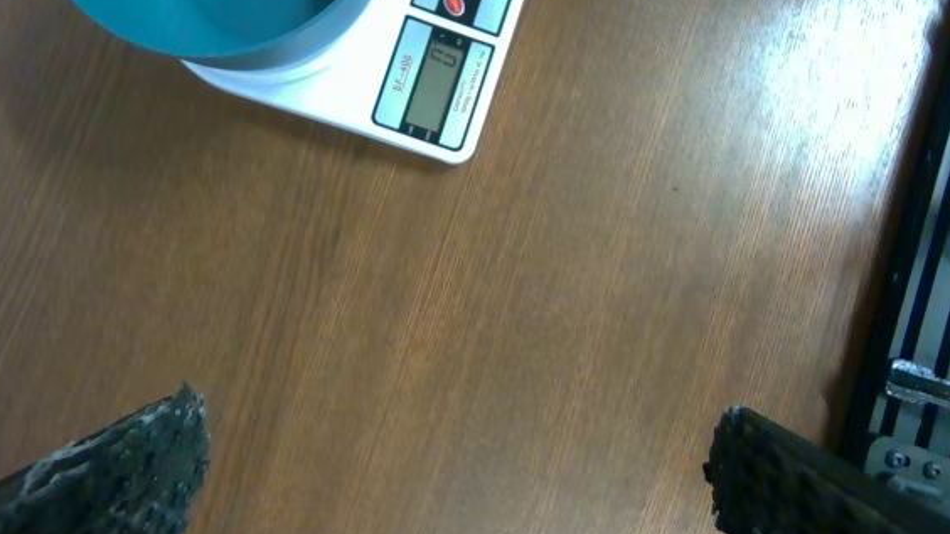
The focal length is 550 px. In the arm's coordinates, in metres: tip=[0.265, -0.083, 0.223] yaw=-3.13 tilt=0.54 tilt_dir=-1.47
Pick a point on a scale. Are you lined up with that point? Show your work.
Scale: at (396, 83)
Spot straight below the gripper: (487, 326)
Offset right in the picture ≈ -0.053 m
Offset up in the picture ≈ 0.142 m
Picture right, in the arm's axes = (cos(yaw), sin(yaw)) = (cos(-3.13), sin(-3.13)) = (-1.000, -0.012)
Picture up, in the arm's axes = (-sin(yaw), cos(yaw)) = (0.012, -1.000)
Move = offset right × picture right + offset up × picture up = -0.053 × (-1.000, -0.012) + 0.142 × (0.012, -1.000) = (0.055, -0.141) m
Target = tip + move = (0.265, -0.083) + (0.055, -0.141) = (0.320, -0.224) m
Length of the move = √(0.055² + (-0.141)²) = 0.151 m
Lined up (within 0.02 m)? 0.151 ≥ 0.02, so no
